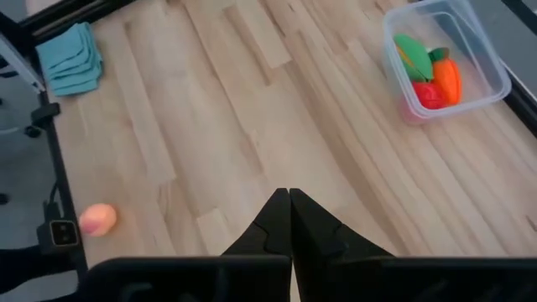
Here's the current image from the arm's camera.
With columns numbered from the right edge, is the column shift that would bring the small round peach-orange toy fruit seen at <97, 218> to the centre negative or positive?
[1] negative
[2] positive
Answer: 1
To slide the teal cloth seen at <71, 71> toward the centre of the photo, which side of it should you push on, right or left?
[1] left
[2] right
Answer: 1
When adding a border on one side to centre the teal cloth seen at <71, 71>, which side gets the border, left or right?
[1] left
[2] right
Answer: 1
